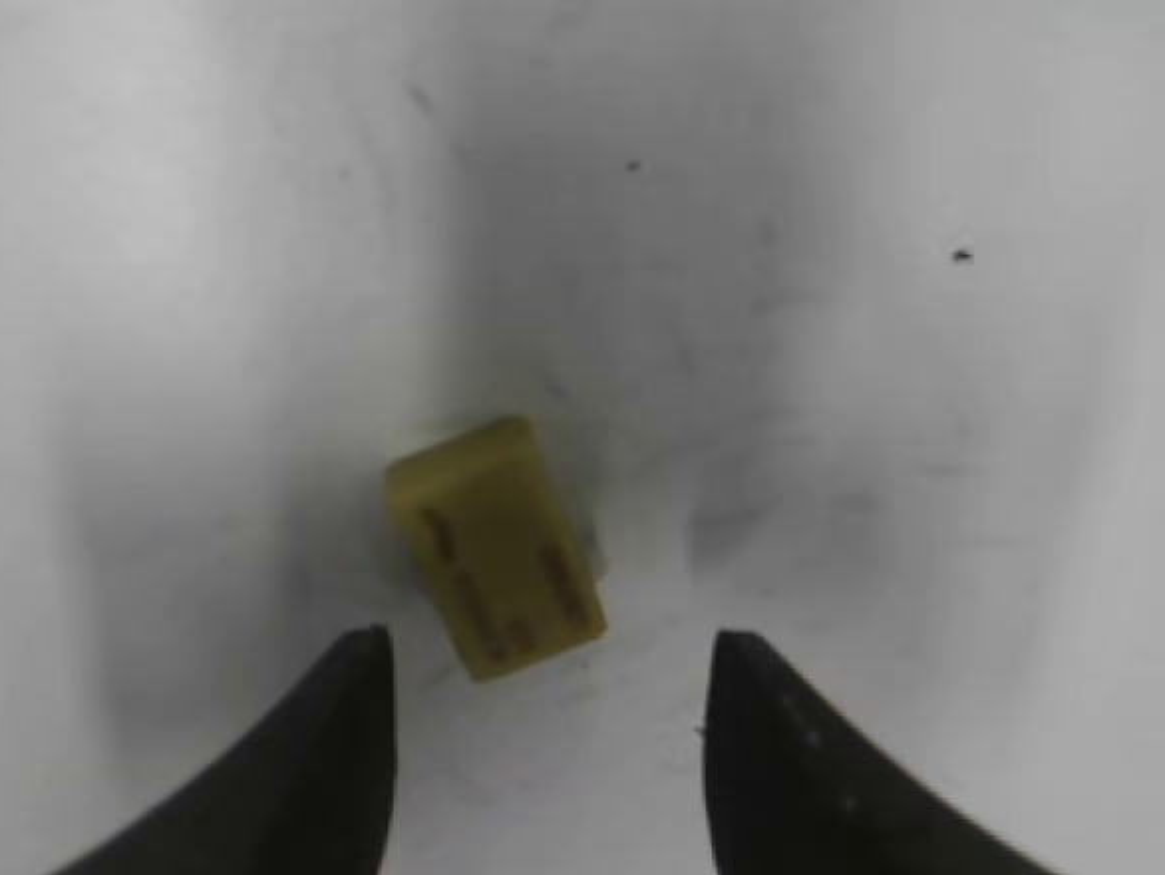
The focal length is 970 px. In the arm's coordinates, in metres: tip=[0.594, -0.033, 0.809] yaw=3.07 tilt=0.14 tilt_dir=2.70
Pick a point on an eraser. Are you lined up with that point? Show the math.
Eraser: pixel (496, 545)
Spot straight below the gripper: (526, 610)
Offset right in the image: about -0.004 m
Offset up in the image: about 0.011 m
Image right, in the arm's axes = (cos(yaw), sin(yaw)) = (cos(3.07), sin(3.07)) = (-0.997, 0.072)
Image up, in the arm's axes = (-sin(yaw), cos(yaw)) = (-0.072, -0.997)
Move = offset right * image right + offset up * image up = -0.004 * (-0.997, 0.072) + 0.011 * (-0.072, -0.997) = (0.003, -0.011) m
Goal = tip + move = (0.594, -0.033) + (0.003, -0.011) = (0.597, -0.044) m
Length of the move = sqrt(0.003^2 + (-0.011)^2) = 0.011 m
Lined up (within 0.02 m)? 0.011 < 0.02, so yes
